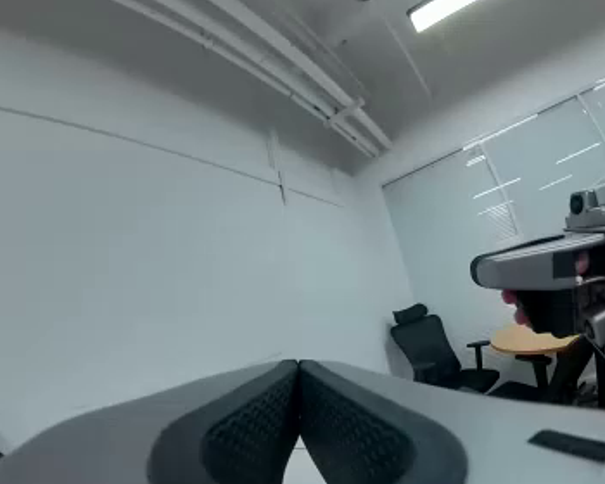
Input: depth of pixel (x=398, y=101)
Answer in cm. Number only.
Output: 248.7
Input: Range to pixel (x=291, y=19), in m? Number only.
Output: 1.507
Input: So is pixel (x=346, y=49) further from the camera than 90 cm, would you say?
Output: Yes
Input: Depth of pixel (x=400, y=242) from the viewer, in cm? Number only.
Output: 241.6
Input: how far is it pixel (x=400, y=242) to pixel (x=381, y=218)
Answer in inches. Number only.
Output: 12.0
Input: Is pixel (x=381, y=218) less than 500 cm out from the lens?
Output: Yes
